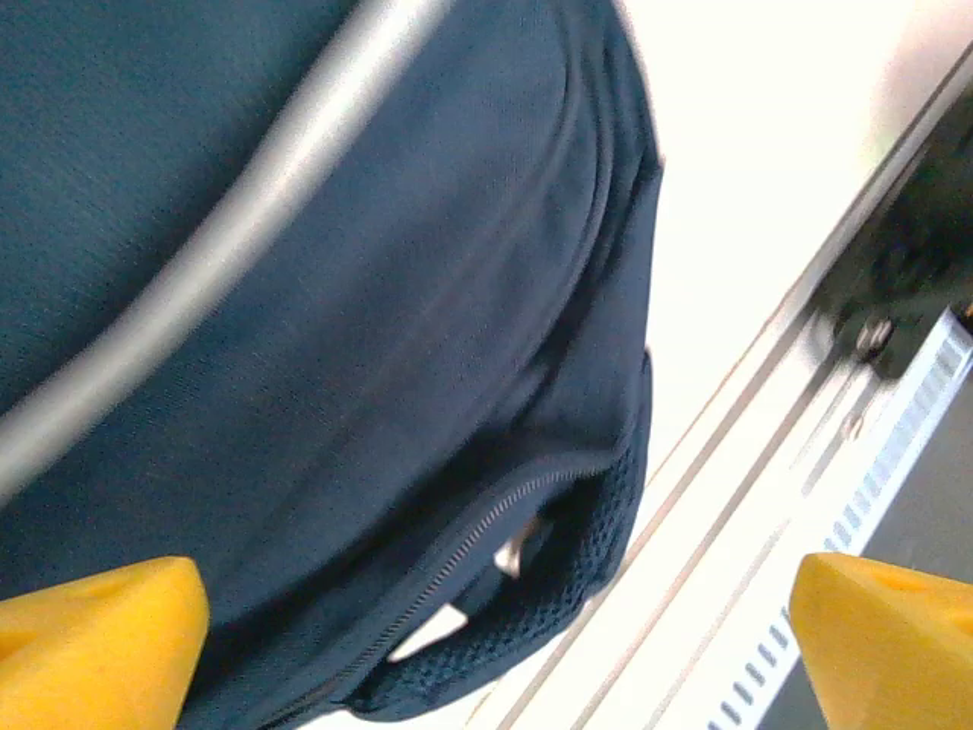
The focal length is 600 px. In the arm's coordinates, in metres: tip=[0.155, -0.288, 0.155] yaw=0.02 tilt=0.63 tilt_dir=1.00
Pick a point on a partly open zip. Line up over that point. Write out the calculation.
Partly open zip: pixel (487, 525)
Going straight down, the gripper lands at: (391, 509)
Error right in the image ≈ 0.027 m
Error up in the image ≈ -0.007 m
Image right, in the arm's axes = (cos(yaw), sin(yaw)) = (cos(0.02), sin(0.02)) = (1.000, 0.020)
Image up, in the arm's axes = (-sin(yaw), cos(yaw)) = (-0.020, 1.000)
Move = error right × image right + error up × image up = 0.027 × (1.000, 0.020) + (-0.007) × (-0.020, 1.000) = (0.027, -0.006) m
New position = tip + move = (0.155, -0.288) + (0.027, -0.006) = (0.182, -0.294) m
Distance to move = √(0.027² + (-0.006)²) = 0.028 m
Lined up before the move (within 0.02 m)? 0.028 ≥ 0.02, so no
